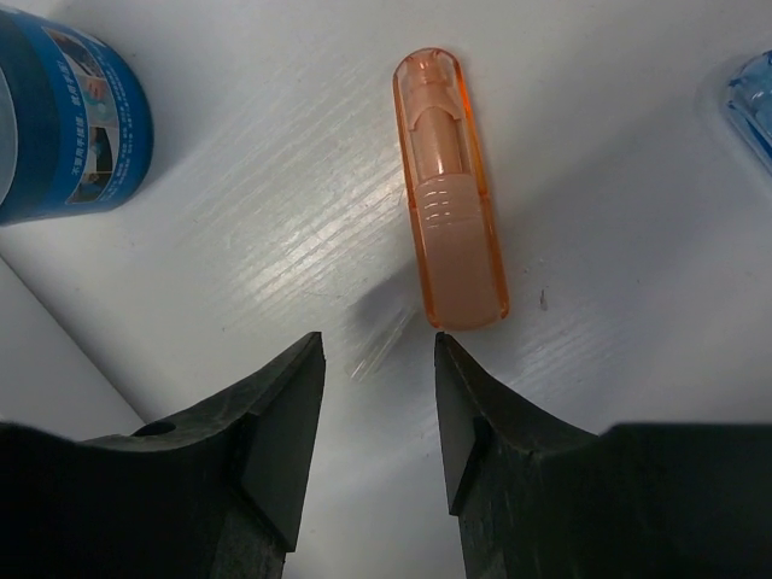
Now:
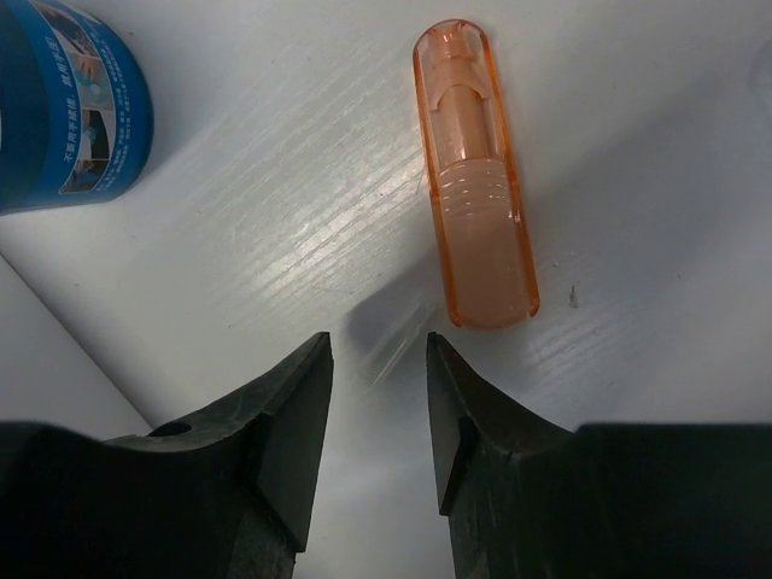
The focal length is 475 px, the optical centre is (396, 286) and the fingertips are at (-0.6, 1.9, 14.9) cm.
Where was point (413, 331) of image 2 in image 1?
[396, 331]
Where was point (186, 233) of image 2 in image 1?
[183, 240]
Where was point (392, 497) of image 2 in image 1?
[385, 489]
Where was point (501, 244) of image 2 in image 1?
[474, 252]
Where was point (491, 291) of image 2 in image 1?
[465, 294]
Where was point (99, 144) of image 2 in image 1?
[104, 158]
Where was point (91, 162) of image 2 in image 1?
[96, 174]
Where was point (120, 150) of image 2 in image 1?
[122, 163]
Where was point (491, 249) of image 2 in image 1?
[465, 256]
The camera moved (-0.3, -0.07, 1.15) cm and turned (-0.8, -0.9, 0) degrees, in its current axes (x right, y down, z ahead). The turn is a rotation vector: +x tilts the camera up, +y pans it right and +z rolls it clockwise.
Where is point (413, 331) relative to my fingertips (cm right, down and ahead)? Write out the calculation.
Same point in image 1: (396, 331)
Lens distortion: small, but the point shifts too little to triangulate reliably
Estimated depth ≈ 15.4 cm
Right of the camera = (x − centre x) × depth ÷ focal length = (413 − 396) × 15.4 ÷ 475 = 0.6 cm
Down from the camera = (y − centre y) × depth ÷ focal length = (331 − 286) × 15.4 ÷ 475 = 1.5 cm
From the fingertips = (right, down, depth) − fingertips = (0.6, 1.5, 15.4) − (-0.6, 1.9, 14.9) = (1.2, -0.4, 0.5) cm
Would the fingertips close on that exact spot? maybe
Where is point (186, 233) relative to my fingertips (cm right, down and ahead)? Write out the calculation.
Same point in image 1: (183, 240)
Lens distortion: small
Corrected for the turn = (183, 240) rotated by (0.8, 0.9, 0) degrees = (192, 234)
Parallax in x = 192 − 186 = 6 px, too small to triangulate
Estimated depth ≈ 16.1 cm
Right of the camera = (x − centre x) × depth ÷ focal length = (186 − 396) × 16.1 ÷ 475 = -7.1 cm
Down from the camera = (y − centre y) × depth ÷ focal length = (233 − 286) × 16.1 ÷ 475 = -1.8 cm
From the fingertips = (right, down, depth) − fingertips = (-7.1, -1.8, 16.1) − (-0.6, 1.9, 14.9) = (-6.5, -3.7, 1.2) cm
Would the fingertips close on that exact spot? no
